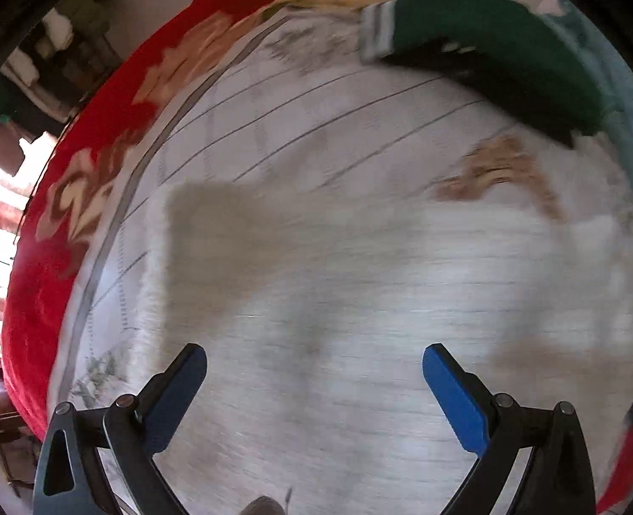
Pixel (x=373, y=49) or pixel (x=230, y=237), farther from camera? Reply in plain English.
=> Ranking pixel (x=373, y=49) and pixel (x=230, y=237) by depth, the farther comes out as pixel (x=373, y=49).
Pixel (x=449, y=223) or pixel (x=306, y=404), farther from camera? Reply in plain English.
=> Ranking pixel (x=449, y=223) and pixel (x=306, y=404) by depth, the farther comes out as pixel (x=449, y=223).
Pixel (x=199, y=231) or pixel (x=471, y=335), farther from camera? Reply in plain English.
=> Ranking pixel (x=199, y=231) and pixel (x=471, y=335) by depth, the farther comes out as pixel (x=199, y=231).
I'm checking: pixel (x=132, y=249) further than 300 mm from the camera?
=> No
Compute the norm of the vector from pixel (x=471, y=335) to pixel (x=373, y=49). No need to be exact. Reply in plain English.
=> The segment joining pixel (x=471, y=335) and pixel (x=373, y=49) has a length of 328 mm.
